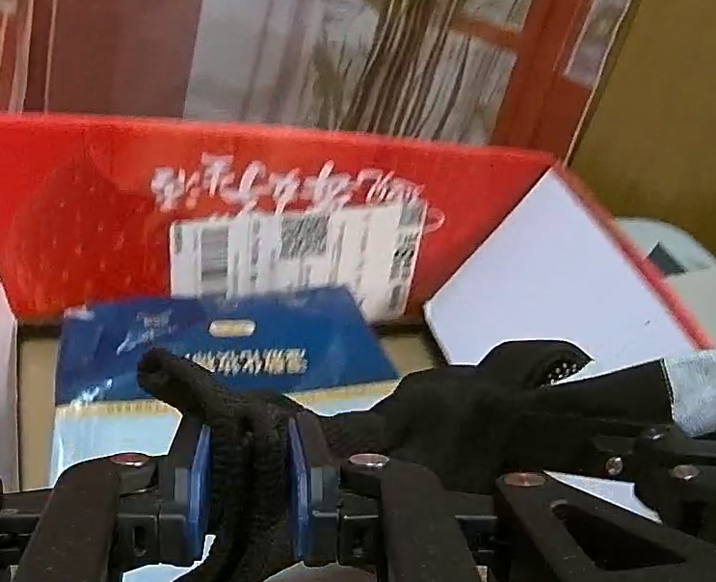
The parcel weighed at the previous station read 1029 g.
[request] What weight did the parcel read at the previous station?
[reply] 1029 g
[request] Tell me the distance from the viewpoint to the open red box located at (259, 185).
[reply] 299 millimetres
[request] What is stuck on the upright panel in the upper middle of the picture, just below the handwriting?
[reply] It is a white printed label with barcodes.
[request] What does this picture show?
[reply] A gripper and a black-gloved hand are in front of an open box holding a packet with printed writing on it.
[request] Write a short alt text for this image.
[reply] Black gloved hand and gripper jaws over a packet in an open red box.
